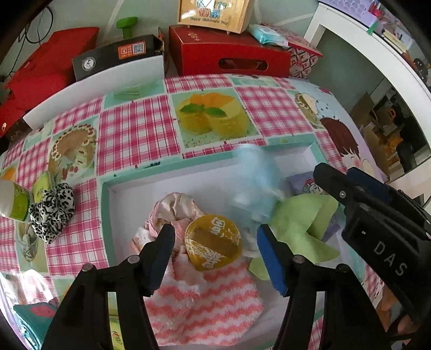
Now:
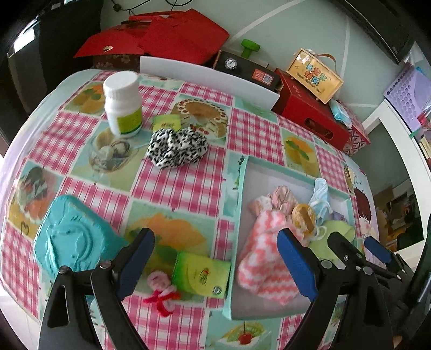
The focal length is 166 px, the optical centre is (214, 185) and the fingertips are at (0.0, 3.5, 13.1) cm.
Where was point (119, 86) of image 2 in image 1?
out of view
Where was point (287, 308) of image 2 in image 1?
[242, 346]
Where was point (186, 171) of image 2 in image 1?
[70, 231]
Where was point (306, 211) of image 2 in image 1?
[206, 231]
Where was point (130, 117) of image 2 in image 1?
[15, 208]
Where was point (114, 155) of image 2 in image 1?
[30, 241]
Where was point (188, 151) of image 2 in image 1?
[52, 218]
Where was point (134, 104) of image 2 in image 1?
[8, 199]
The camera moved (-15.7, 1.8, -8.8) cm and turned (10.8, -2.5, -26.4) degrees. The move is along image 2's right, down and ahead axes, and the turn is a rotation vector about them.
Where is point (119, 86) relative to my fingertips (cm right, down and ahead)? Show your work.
In image 1: out of view, so can't triangulate
Depth ~ 15.2 cm
Right of the camera ~ -11.7 cm
Down from the camera ~ -12.2 cm
From the fingertips = (right, down, depth) - fingertips = (-11.7, -12.2, 15.2) - (0.0, 3.5, 13.1) = (-11.7, -15.7, 2.1) cm
If I closed now, would that point be between the fingertips? no
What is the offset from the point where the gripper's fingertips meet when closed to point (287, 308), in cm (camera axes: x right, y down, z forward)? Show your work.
In image 1: (242, 346)
Lens distortion: too large to triangulate
Depth ~ 17.9 cm
Right of the camera ~ 10.9 cm
Down from the camera ~ 18.6 cm
From the fingertips = (right, down, depth) - fingertips = (10.9, 18.6, 17.9) - (0.0, 3.5, 13.1) = (10.9, 15.1, 4.8) cm
If I closed now, would that point be between the fingertips? no
